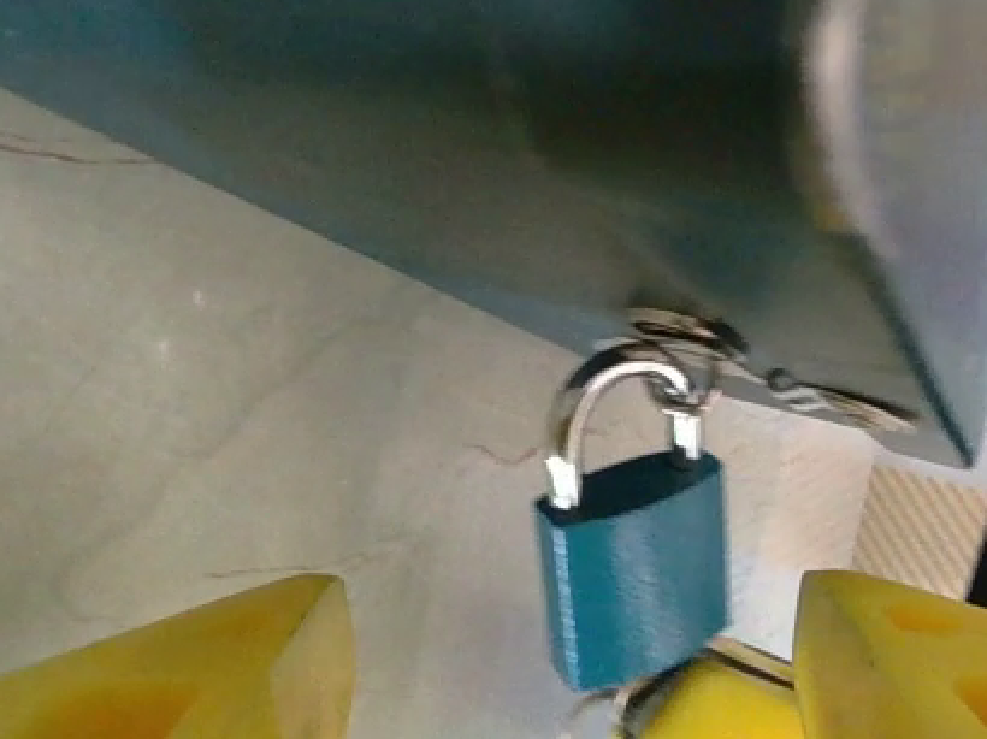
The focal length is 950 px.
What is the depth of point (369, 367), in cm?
13.2
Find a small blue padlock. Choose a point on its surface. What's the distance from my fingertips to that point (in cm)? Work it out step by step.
Where the fingertips would meet: at (571, 623), depth ≈ 9.3 cm
Small blue padlock: at (634, 533), depth ≈ 11.0 cm
Forward = object depth − fingertip depth = 11.0 − 9.3 = 1.7 cm
Right of the fingertips ≈ 0.7 cm
Down from the fingertips ≈ -0.4 cm
Distance = √(forward² + right² + down²) = √(1.7² + 0.7² + (-0.4)²) = 1.9 cm
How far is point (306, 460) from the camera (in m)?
0.124
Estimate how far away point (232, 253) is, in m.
0.106
